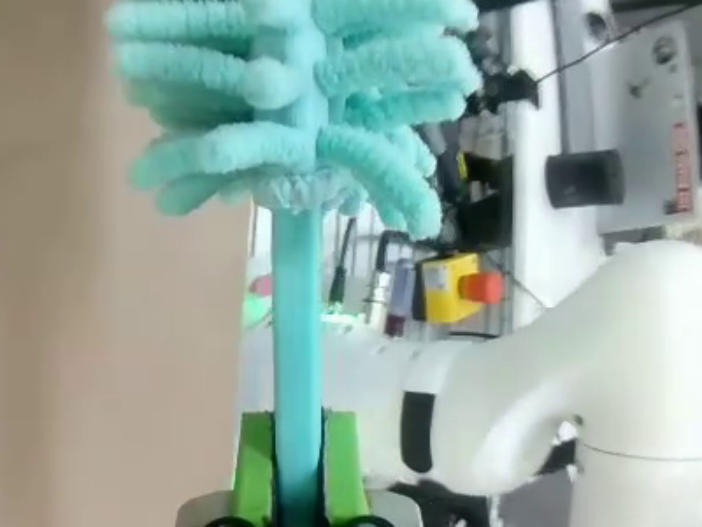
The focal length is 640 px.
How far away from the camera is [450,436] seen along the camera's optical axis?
0.412m

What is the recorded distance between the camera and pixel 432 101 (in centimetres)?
12.6

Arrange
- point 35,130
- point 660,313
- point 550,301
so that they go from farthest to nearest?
point 550,301 > point 660,313 > point 35,130

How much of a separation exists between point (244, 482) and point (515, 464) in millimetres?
324

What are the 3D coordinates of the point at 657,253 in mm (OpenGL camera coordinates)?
(185, 7, -355)

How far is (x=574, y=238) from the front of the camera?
958 millimetres

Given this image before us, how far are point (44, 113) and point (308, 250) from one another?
0.671ft

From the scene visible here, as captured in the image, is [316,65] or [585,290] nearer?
[316,65]

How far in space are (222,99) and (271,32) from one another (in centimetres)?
1.6

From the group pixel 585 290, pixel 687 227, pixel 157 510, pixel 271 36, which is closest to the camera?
pixel 271 36

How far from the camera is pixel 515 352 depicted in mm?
401

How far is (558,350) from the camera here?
14.84 inches

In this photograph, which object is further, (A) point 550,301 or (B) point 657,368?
(A) point 550,301

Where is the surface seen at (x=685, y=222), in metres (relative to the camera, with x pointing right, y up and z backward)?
(0.537, 0.069, -0.928)

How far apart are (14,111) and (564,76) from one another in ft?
2.929

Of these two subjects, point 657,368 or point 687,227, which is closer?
point 657,368

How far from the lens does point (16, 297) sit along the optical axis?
258 millimetres

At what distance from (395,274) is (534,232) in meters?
0.231

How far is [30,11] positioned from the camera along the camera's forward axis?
0.262 meters

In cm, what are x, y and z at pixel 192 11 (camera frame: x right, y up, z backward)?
(-2.9, 4.7, -11.0)

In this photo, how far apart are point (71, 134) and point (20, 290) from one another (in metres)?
0.079

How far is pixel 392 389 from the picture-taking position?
450mm

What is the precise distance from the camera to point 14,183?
10.15 inches
